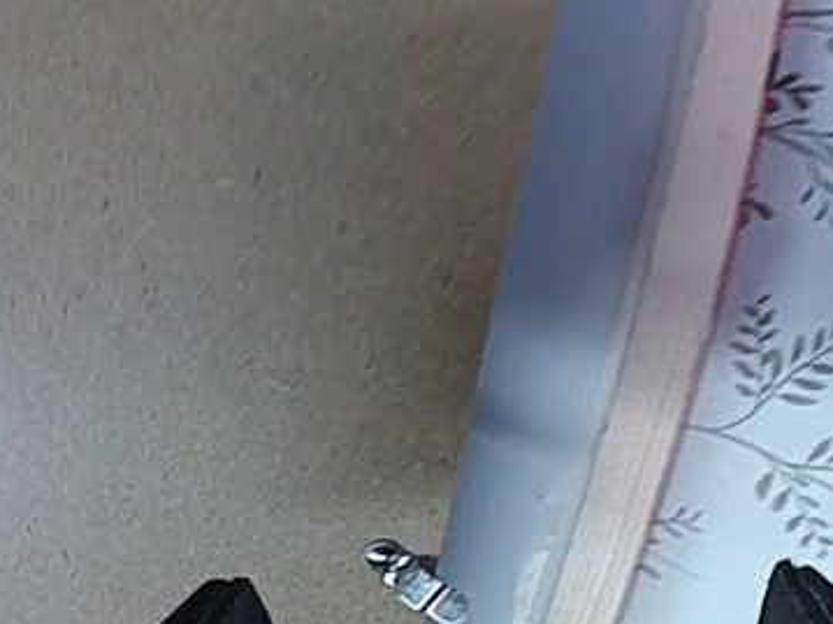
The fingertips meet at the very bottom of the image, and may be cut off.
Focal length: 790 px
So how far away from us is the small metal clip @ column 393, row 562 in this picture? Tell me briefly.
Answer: Its depth is about 5.7 inches.
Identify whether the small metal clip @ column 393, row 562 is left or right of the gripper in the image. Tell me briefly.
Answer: My answer: left.
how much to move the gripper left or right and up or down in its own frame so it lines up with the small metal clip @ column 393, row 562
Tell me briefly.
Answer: Move 0.9 inches left and 1.4 inches down.
